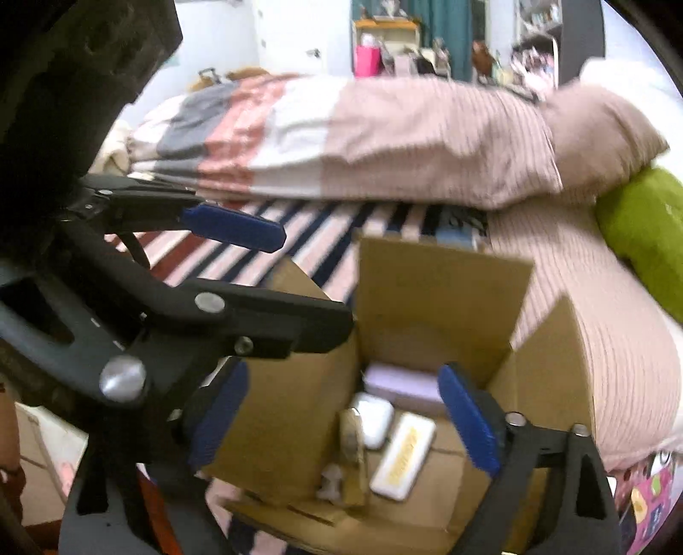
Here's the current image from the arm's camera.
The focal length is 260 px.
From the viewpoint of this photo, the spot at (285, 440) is 147 millimeters away.
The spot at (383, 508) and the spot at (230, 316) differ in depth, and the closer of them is the spot at (230, 316).
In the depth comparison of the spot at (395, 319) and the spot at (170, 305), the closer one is the spot at (170, 305).
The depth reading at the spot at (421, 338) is 205 millimeters.
